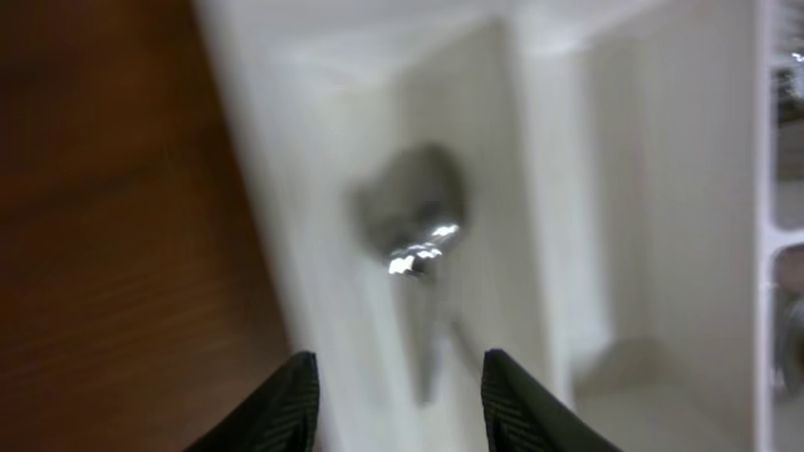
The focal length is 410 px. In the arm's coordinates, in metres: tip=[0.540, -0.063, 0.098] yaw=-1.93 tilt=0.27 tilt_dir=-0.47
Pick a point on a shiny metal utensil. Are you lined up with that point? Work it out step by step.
Shiny metal utensil: pixel (411, 201)
Going straight down, the gripper lands at: (395, 266)
Offset right in the image ≈ 0.007 m
Offset up in the image ≈ 0.028 m
Image right, in the arm's axes = (cos(yaw), sin(yaw)) = (cos(-1.93), sin(-1.93)) = (-0.352, -0.936)
Image up, in the arm's axes = (-sin(yaw), cos(yaw)) = (0.936, -0.352)
Move = offset right * image right + offset up * image up = 0.007 * (-0.352, -0.936) + 0.028 * (0.936, -0.352) = (0.024, -0.016) m
Goal = tip + move = (0.540, -0.063) + (0.024, -0.016) = (0.564, -0.079) m
Length of the move = sqrt(0.024^2 + (-0.016)^2) = 0.029 m
Lined up (within 0.02 m)? 0.029 >= 0.02, so no
